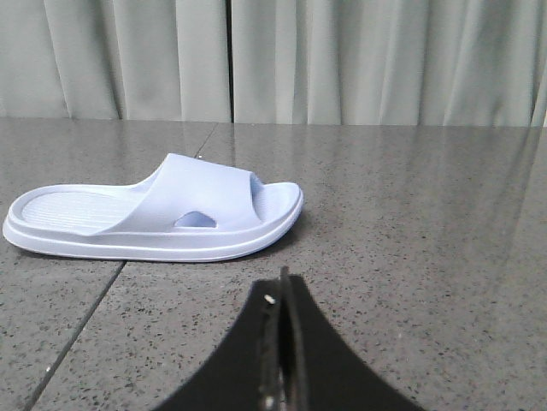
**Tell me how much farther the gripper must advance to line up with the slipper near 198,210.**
0.192 metres.

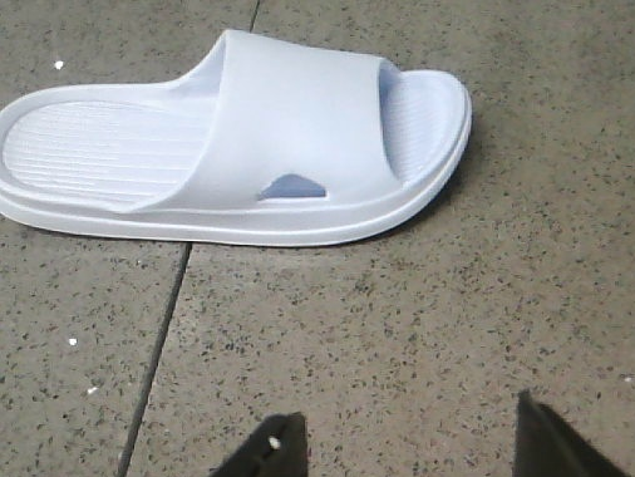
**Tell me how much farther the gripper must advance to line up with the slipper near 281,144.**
0.180 metres.

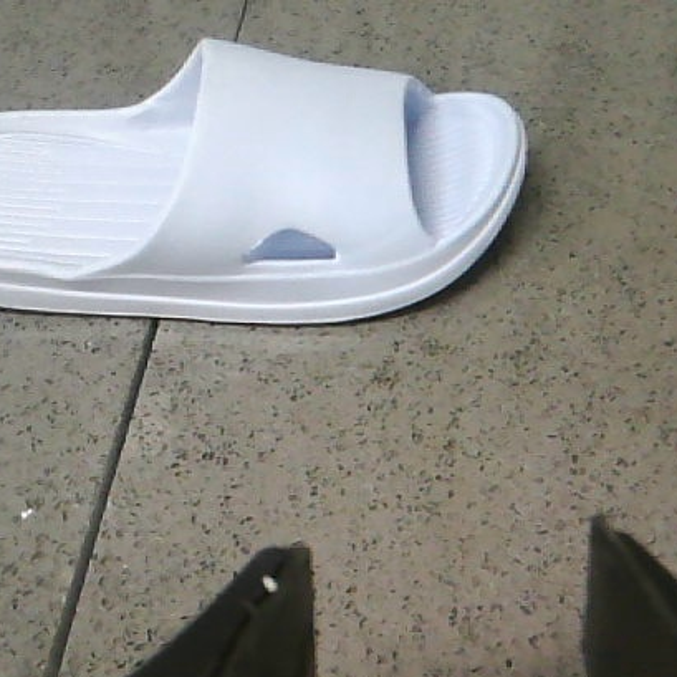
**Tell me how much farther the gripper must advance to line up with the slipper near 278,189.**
0.180 metres.

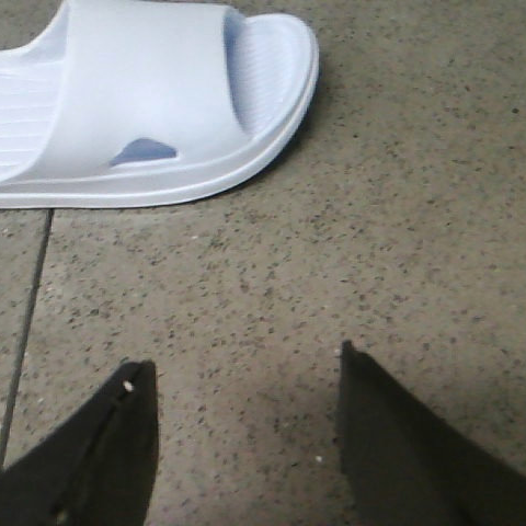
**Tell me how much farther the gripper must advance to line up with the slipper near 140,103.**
0.151 metres.

